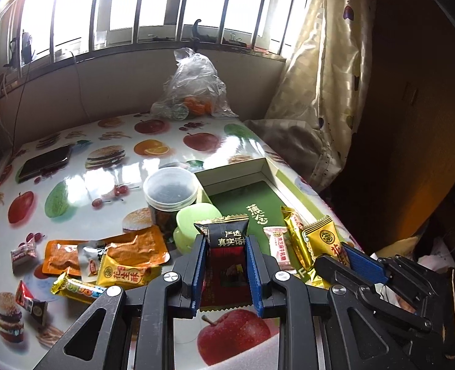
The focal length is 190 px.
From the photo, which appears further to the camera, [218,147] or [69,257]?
[218,147]

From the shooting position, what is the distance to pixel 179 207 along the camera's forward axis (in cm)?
21.1

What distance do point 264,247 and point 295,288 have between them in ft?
0.61

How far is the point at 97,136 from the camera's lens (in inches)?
15.36

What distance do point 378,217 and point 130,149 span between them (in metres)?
1.01

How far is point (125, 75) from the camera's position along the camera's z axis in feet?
1.46

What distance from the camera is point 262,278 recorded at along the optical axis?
75 mm

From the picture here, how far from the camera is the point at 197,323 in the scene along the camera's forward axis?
16.4 cm

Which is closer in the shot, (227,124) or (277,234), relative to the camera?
(277,234)

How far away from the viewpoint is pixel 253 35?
1.765 feet

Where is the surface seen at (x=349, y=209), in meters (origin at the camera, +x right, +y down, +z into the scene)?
(0.628, 0.117, 0.824)

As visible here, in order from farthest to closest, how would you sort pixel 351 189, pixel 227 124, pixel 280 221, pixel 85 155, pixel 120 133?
1. pixel 351 189
2. pixel 227 124
3. pixel 120 133
4. pixel 85 155
5. pixel 280 221

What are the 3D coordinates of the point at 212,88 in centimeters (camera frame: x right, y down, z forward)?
(-3.9, -25.0, 44.4)

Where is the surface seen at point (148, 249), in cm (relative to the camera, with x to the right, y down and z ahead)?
(-10.0, 8.0, 21.5)

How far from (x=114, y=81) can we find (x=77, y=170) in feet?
1.06

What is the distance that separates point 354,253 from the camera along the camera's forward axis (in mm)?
123

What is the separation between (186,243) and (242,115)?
0.66 m

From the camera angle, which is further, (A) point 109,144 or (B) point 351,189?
(B) point 351,189

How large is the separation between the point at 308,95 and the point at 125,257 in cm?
79.3

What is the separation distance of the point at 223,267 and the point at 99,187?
28.0cm

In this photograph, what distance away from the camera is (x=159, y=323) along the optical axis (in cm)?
4.9

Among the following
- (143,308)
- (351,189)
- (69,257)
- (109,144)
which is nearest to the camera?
(143,308)

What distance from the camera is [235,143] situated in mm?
437
